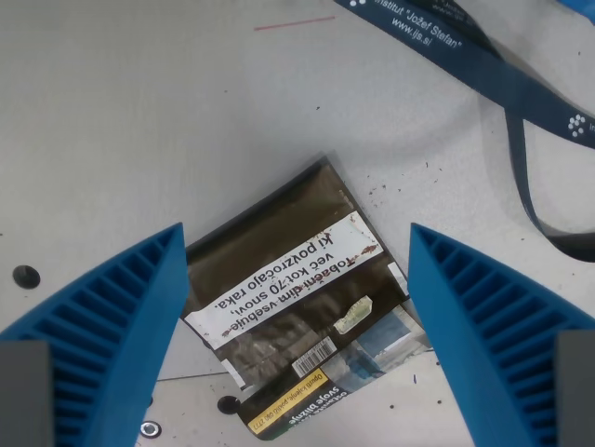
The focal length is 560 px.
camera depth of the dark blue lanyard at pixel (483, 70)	31.3 centimeters
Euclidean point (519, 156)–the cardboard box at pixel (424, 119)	No cardboard box in view
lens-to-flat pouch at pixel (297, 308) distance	38.4 centimeters
